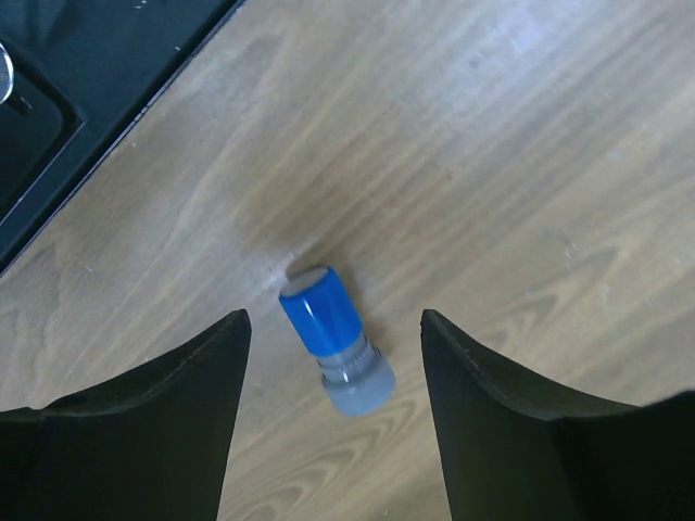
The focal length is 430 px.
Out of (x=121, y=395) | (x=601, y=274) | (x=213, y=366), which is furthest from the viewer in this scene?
(x=601, y=274)

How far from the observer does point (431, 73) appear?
0.17m

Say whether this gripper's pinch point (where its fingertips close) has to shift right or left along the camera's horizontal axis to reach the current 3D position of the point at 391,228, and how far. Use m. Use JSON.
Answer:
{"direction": "right", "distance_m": 0.024}

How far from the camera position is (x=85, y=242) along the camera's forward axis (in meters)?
0.19

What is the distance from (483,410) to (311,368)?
5.90 inches

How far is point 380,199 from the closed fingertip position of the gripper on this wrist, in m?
0.06

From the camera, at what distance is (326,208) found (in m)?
0.19

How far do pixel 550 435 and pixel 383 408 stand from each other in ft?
0.62

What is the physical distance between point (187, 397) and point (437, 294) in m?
0.14

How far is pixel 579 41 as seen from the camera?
0.543 feet

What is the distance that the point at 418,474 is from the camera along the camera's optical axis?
0.25 metres

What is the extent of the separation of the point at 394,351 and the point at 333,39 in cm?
14.4

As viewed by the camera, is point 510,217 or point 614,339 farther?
point 614,339

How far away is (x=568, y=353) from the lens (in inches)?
8.70

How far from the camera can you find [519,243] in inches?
7.74

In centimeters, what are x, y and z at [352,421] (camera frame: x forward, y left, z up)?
(23.3, -0.1, -8.7)

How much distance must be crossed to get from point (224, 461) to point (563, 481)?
0.10 metres

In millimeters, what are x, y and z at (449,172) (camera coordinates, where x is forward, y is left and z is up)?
(183, -42, 39)

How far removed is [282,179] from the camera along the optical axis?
0.18 meters

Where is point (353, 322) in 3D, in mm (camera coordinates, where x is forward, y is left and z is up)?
(186, -1, -26)

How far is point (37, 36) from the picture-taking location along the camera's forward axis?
159 mm

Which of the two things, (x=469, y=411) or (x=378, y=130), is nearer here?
(x=469, y=411)

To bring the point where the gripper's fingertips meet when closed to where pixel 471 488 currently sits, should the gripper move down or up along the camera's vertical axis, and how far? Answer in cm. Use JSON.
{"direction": "down", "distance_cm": 2.8}

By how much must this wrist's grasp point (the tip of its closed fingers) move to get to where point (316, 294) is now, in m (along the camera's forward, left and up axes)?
(0.026, 0.008, 0.007)

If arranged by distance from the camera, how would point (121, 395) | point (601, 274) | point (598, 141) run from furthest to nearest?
point (601, 274) → point (598, 141) → point (121, 395)

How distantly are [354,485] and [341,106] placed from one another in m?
0.21
